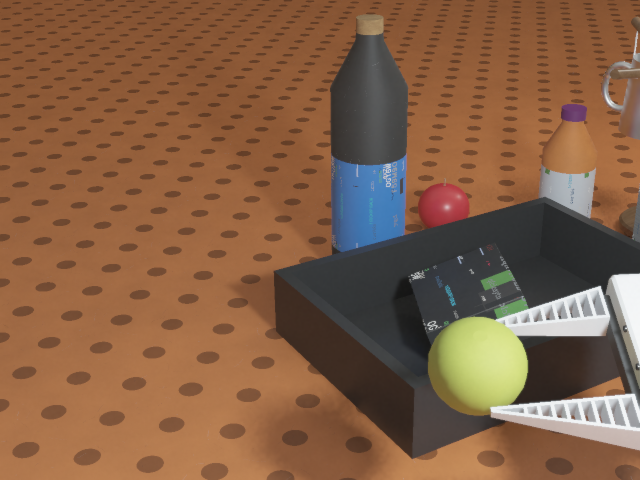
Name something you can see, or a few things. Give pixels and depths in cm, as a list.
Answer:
- mug (631,99): 132.9 cm
- box (466,290): 102.9 cm

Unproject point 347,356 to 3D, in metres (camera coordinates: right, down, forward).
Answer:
(0.026, 0.112, 0.949)

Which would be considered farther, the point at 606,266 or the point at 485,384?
the point at 606,266

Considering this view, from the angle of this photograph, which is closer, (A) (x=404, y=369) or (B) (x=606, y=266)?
(A) (x=404, y=369)

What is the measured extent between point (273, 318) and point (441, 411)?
29.0 cm

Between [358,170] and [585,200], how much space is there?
0.306 m

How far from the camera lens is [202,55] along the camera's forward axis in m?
2.135

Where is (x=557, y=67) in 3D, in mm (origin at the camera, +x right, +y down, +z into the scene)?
(483, -351, 2013)

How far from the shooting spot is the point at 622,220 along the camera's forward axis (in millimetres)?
1305

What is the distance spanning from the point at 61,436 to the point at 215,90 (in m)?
1.089

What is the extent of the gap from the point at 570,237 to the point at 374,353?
1.275ft

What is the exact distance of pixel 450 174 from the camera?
4.909ft

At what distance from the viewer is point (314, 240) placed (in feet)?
4.247

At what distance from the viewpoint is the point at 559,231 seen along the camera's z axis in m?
1.197

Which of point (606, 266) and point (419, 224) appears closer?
point (606, 266)

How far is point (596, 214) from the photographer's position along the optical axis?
135.7 centimetres

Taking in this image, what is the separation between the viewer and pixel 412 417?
86.6cm

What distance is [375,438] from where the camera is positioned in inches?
35.90
